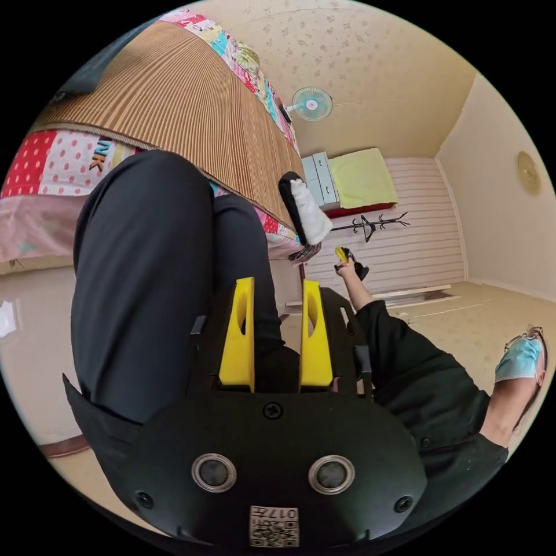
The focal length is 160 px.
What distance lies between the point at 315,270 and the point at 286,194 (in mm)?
2657

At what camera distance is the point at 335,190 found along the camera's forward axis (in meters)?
2.603

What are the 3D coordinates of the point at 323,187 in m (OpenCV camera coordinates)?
(0.777, -1.775, 2.656)

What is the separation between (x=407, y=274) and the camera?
270.4 cm

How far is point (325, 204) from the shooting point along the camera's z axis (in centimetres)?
270.8

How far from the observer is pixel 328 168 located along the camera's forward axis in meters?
2.555

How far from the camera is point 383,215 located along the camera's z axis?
2.742 meters

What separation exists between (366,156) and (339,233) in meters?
1.704

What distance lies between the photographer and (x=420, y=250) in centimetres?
254.4

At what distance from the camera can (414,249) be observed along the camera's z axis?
8.499 ft

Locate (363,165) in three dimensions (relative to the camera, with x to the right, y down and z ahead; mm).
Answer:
(1561, -2249, 2394)

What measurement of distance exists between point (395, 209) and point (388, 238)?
2.050 feet

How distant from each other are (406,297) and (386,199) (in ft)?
5.892

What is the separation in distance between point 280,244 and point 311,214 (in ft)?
0.944

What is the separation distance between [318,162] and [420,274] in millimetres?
2981

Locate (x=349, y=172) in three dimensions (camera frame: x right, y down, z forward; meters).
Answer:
(1.295, -2.126, 2.522)

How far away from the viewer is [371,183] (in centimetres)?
243.3

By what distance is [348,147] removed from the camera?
2325 mm
